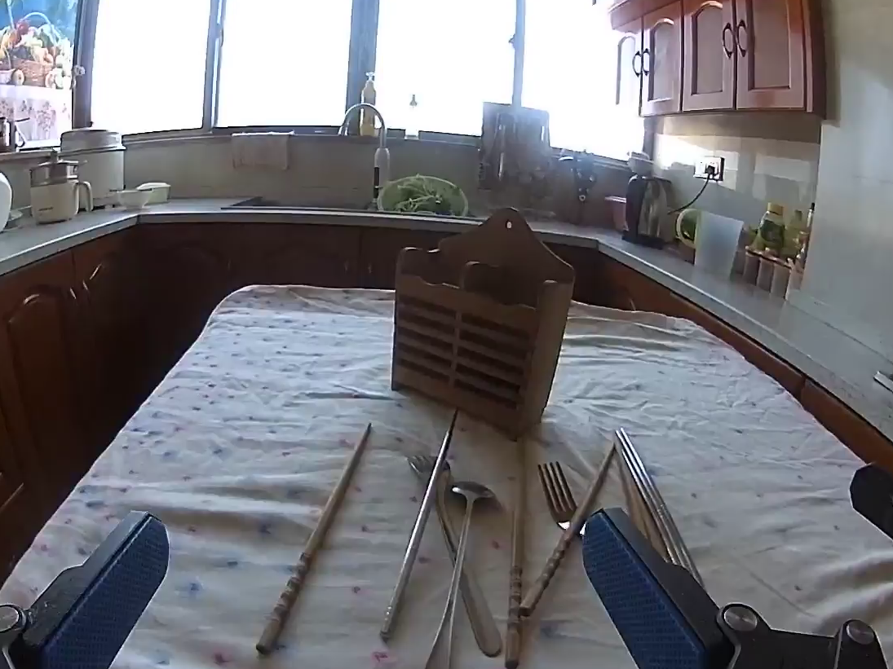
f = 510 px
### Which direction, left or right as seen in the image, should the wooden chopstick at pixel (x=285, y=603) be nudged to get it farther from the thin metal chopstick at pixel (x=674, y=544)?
left

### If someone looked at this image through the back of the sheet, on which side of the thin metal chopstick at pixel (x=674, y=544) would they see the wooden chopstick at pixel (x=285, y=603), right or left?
right

